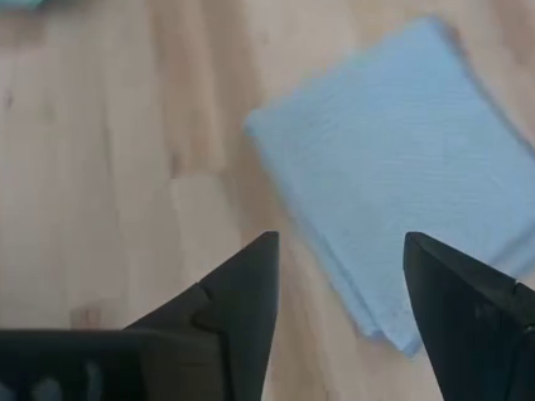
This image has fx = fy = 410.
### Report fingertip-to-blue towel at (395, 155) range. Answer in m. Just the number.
0.223

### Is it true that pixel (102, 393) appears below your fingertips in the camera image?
yes

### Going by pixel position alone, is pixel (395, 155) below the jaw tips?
no

